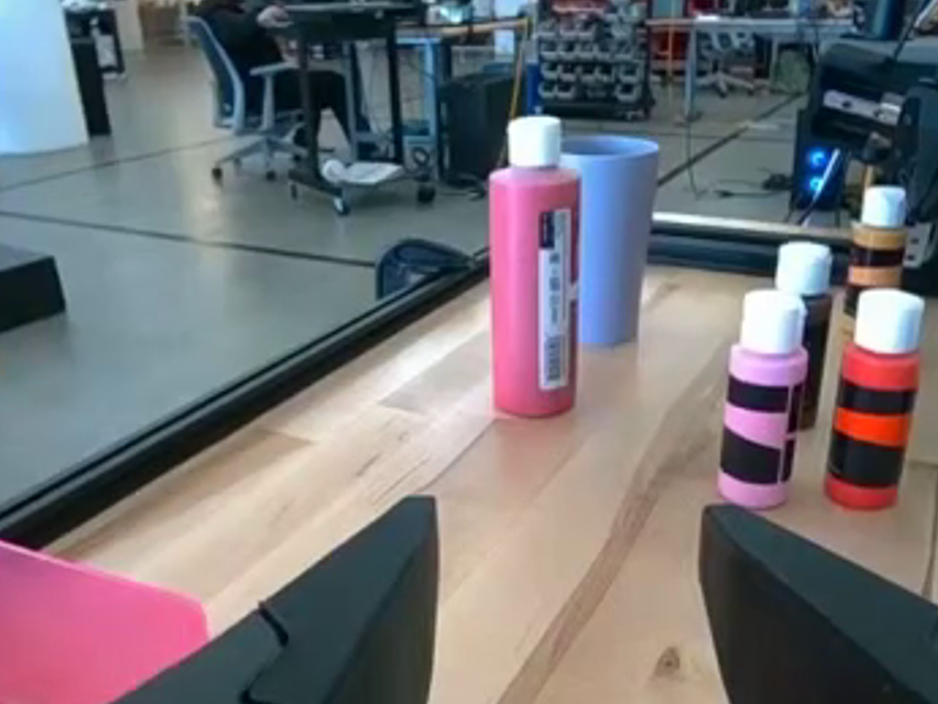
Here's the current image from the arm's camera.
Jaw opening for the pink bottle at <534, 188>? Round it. The real width of the pink bottle at <534, 188> is roughly 5 centimetres.
